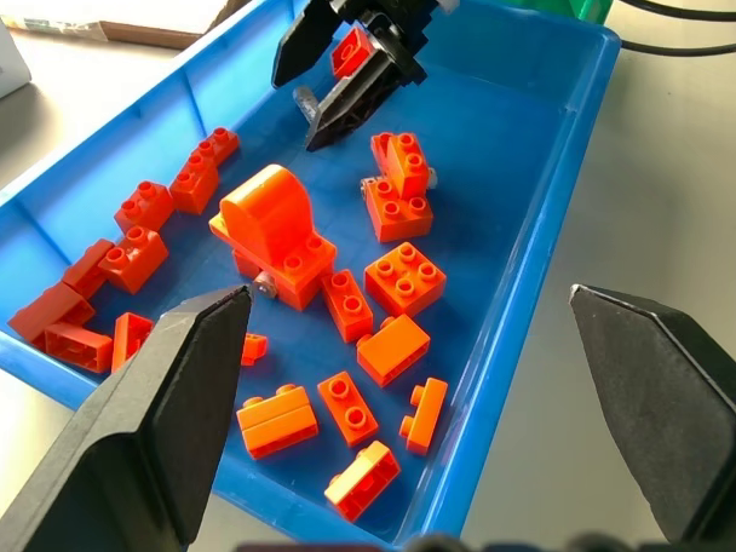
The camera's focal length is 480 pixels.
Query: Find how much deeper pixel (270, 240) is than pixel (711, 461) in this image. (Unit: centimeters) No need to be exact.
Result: 15cm
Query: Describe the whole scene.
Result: A blue bin on a pale surface holds a scattering of orange-red toy bricks, including one with a rounded top. A black gripper at the top has a brick between its jaws, and two dark gripper fingers show at the left and right edges of the photo.
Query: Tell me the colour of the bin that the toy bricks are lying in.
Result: The bin is blue.
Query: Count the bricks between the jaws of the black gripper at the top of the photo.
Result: One brick.
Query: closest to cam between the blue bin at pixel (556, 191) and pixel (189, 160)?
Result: the blue bin at pixel (556, 191)
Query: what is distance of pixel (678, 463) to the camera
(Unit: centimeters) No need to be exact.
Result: 6cm
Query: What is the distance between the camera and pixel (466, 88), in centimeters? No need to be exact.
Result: 34cm
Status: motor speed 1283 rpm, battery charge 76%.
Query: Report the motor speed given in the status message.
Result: The motor speed is 1283 rpm.
